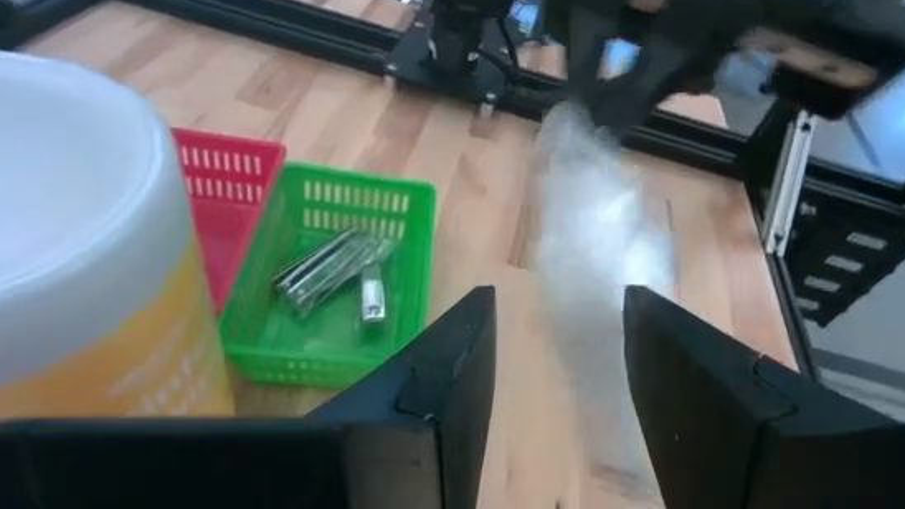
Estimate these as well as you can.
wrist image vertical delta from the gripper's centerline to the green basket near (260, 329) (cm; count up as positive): -12.8
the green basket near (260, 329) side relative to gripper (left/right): left
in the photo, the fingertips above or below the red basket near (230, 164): below
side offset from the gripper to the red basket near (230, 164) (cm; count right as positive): -22.1
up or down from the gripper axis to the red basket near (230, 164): down
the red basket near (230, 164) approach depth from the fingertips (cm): 28.0
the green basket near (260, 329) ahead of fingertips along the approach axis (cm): 19.6
